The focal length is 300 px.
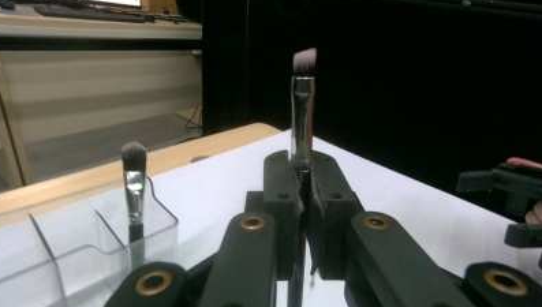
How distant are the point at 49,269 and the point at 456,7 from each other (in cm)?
119.3

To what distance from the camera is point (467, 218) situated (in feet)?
1.52

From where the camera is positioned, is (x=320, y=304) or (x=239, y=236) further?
(x=320, y=304)

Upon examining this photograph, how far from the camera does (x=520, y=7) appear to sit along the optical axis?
86.3cm

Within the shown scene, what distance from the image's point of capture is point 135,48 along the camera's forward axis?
1060mm

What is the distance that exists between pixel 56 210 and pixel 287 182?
21.5cm

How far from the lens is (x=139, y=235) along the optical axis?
9.79 inches

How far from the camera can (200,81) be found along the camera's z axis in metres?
1.88

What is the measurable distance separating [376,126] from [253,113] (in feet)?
2.20

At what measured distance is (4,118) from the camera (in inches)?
45.10

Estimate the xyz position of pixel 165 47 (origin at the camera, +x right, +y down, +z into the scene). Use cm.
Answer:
(-41.1, -41.7, 115.9)

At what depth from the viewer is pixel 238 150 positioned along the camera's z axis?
0.55 metres

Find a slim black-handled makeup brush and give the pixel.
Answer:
[303, 101]

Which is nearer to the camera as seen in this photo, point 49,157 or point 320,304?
point 320,304

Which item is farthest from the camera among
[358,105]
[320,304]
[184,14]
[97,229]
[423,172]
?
[184,14]

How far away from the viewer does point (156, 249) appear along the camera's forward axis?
0.746ft

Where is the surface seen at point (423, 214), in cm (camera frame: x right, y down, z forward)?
(23.7, 9.5, 45.7)

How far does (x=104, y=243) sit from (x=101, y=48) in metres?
0.95
